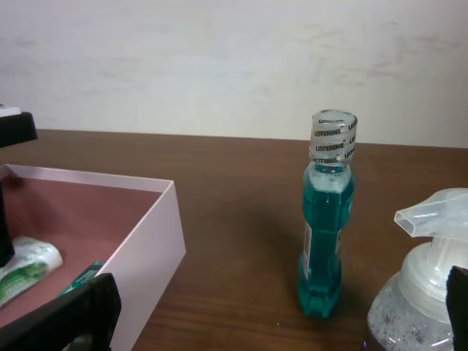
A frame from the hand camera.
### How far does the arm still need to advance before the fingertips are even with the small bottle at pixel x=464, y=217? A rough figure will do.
The small bottle at pixel x=464, y=217 is 2 in ahead.

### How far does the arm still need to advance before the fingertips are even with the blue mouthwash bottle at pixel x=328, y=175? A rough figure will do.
The blue mouthwash bottle at pixel x=328, y=175 is 5 in ahead.

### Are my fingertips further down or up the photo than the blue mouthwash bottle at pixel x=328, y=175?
The fingertips are further down in the photo.

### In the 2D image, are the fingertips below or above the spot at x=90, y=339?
The fingertips appear above the spot at x=90, y=339 in the 2D image.

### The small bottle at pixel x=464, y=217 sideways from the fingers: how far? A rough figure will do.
3 in to the right, roughly.

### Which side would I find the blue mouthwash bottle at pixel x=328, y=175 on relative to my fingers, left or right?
Hmm, right.

